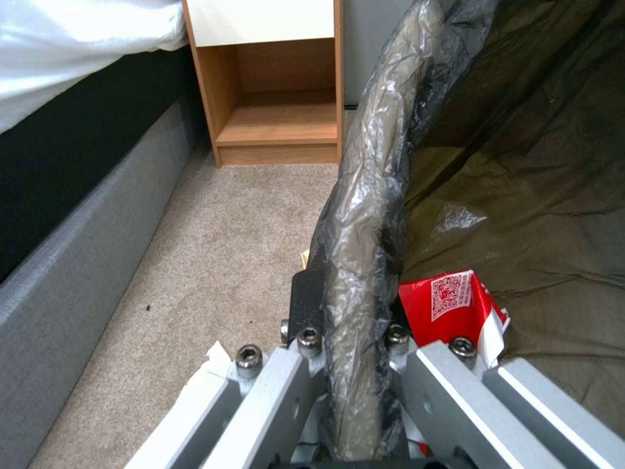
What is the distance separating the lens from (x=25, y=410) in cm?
46.1

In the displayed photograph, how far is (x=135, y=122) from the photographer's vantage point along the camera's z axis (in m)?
0.660

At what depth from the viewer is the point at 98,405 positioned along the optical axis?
0.514 meters

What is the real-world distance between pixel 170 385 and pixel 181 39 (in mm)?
598

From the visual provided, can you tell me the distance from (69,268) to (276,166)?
506 mm

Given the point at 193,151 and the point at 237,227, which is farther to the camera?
the point at 193,151

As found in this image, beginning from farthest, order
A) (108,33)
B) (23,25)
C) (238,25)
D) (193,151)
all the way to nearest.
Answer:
(193,151)
(238,25)
(108,33)
(23,25)

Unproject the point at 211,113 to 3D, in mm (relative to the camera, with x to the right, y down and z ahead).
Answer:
(-272, -241, 858)

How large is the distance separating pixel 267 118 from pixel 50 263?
0.598 meters

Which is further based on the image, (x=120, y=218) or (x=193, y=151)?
(x=193, y=151)

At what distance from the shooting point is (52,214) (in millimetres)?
498

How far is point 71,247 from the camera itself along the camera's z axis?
53.4 centimetres

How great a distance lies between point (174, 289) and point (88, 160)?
23.3 cm

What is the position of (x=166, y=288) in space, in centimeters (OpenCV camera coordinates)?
(-30.1, 8.6, 65.2)

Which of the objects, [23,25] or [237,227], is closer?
[23,25]

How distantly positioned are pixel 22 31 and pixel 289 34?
48.6 cm

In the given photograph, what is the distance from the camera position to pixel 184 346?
0.568 meters

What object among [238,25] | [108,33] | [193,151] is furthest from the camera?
[193,151]

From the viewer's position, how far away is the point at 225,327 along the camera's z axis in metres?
0.587

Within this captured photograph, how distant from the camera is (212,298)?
2.061 feet

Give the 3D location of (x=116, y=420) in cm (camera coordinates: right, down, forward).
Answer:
(-31.0, 22.3, 49.6)

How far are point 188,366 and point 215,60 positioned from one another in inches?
24.20

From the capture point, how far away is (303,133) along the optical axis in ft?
2.867
